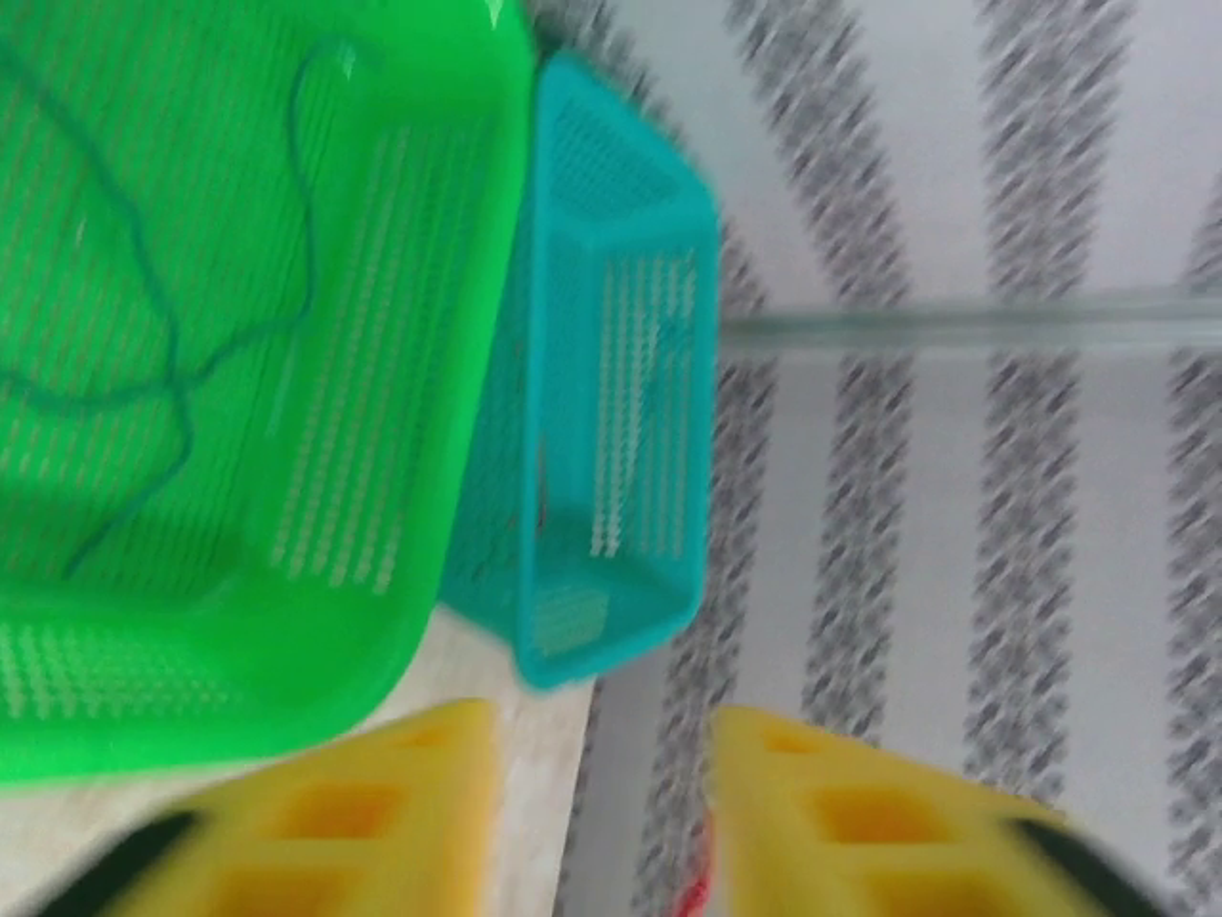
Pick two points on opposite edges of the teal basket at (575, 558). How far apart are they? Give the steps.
True size: about 36.5 cm
Edges: (553, 684), (659, 136)
Size in pixels = sqrt((659 - 553)^2 + (684 - 136)^2) = 558 px
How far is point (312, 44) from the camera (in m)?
0.375
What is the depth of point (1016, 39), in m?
0.418
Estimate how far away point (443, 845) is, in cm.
6.3
